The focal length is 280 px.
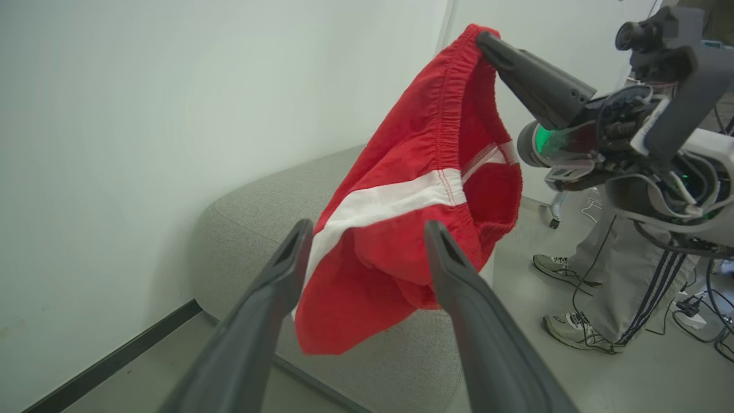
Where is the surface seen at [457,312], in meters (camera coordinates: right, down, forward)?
(0.027, 0.029, 0.086)

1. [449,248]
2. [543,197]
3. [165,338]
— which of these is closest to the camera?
[449,248]

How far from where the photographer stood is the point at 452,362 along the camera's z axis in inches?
15.78

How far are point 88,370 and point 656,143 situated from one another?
2.657 feet

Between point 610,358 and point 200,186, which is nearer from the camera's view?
point 200,186

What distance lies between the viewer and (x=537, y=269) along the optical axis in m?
1.193

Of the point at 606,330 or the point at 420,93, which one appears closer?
the point at 420,93

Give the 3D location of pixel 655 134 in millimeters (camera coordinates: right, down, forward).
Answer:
(162, -48, 150)

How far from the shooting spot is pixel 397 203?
18.9 centimetres

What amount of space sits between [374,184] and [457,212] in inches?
2.40

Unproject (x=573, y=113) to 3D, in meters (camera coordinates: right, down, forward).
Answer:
(0.139, -0.072, 0.185)

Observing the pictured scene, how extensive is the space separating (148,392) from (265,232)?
0.396m

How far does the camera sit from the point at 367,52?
89.8 cm

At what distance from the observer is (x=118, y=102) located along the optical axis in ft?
1.243

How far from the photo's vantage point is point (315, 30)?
66.2 centimetres

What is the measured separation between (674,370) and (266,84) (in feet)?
4.734

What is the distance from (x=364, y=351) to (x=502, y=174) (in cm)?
33.2

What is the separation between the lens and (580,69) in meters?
1.321

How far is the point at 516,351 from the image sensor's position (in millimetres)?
69

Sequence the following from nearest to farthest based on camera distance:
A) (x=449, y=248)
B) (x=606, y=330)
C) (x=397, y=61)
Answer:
1. (x=449, y=248)
2. (x=606, y=330)
3. (x=397, y=61)

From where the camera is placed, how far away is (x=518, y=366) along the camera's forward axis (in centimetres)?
6.6

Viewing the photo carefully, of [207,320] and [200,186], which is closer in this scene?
[200,186]

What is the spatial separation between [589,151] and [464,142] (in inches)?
3.40
